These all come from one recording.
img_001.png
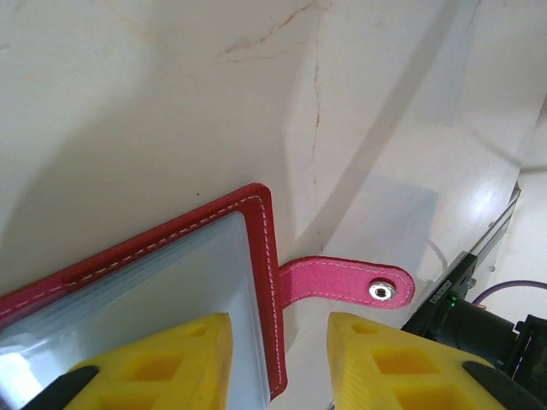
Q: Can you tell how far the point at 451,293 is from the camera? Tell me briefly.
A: Looks like 33.8 centimeters.
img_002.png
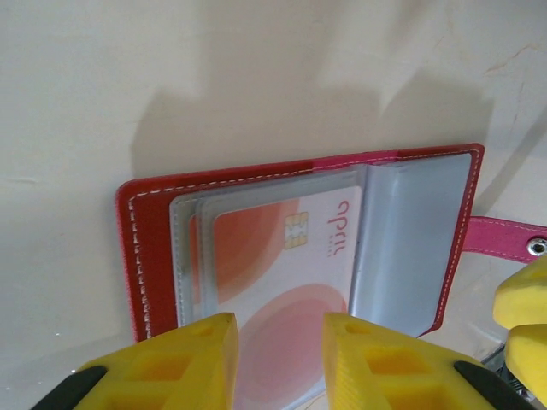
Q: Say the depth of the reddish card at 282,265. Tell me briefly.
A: Around 10.6 centimeters.
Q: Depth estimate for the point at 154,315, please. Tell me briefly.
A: Approximately 9.1 centimeters.
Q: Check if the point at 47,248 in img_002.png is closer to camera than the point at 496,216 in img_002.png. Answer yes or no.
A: yes
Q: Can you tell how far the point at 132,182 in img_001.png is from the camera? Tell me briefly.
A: 7.6 centimeters or so.
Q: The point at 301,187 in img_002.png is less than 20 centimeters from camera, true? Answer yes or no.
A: yes
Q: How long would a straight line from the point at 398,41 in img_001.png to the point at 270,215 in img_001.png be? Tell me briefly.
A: 9.2 centimeters
